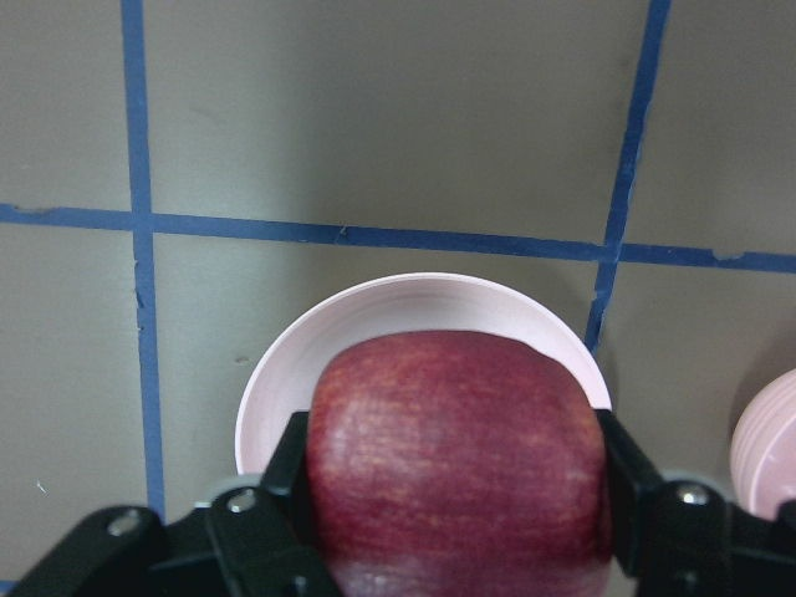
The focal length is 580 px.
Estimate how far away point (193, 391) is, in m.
0.320
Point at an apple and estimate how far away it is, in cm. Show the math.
Location: (457, 450)
Opposite edges: (307, 463), (605, 463)
Size in pixels = 605 - 307 = 298 px
Actual size ~ 6.5 cm
Distance = focal length * actual size / size in pixels = 580 * 6.5 / 298 = 12.7 cm
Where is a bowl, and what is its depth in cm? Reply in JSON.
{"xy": [427, 299], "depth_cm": 29.2}
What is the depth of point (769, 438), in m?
0.280
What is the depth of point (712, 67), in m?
0.276
